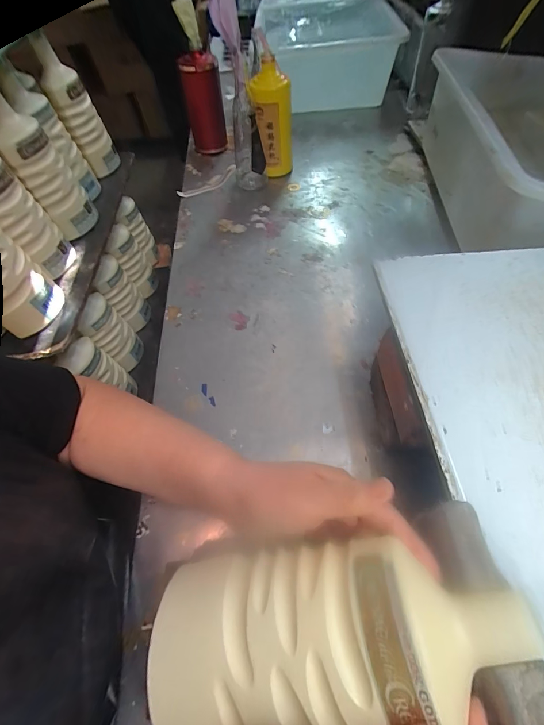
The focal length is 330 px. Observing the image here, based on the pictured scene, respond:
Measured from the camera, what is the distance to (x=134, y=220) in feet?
2.741

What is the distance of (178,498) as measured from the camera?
0.288 metres

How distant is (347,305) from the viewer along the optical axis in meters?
0.521

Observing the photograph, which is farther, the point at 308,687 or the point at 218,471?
the point at 218,471

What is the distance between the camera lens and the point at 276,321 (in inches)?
20.26

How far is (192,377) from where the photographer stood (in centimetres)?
45.7

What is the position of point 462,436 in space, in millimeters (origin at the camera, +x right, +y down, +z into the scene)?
(154, 60, 267)

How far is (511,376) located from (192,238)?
1.873 feet

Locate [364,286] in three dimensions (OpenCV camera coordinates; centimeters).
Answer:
(15.3, -12.6, 54.5)

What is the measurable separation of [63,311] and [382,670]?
577mm

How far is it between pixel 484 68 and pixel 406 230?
262 mm

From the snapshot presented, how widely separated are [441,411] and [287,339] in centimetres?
25.2

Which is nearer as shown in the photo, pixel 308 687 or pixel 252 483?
pixel 308 687

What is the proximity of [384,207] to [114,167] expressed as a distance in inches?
22.50

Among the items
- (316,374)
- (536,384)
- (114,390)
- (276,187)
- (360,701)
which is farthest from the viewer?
(276,187)

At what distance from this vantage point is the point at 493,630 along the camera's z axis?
0.173 meters

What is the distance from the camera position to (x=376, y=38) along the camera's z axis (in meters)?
0.658

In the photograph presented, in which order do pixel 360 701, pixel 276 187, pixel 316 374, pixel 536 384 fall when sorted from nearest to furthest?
pixel 360 701 → pixel 536 384 → pixel 316 374 → pixel 276 187

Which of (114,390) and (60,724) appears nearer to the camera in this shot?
(60,724)

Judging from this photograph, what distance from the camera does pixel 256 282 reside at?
0.558m

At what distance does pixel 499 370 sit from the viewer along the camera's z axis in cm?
29.7

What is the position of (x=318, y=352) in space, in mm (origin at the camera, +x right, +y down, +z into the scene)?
(66, -14, 472)

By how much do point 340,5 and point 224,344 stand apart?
84.3 cm
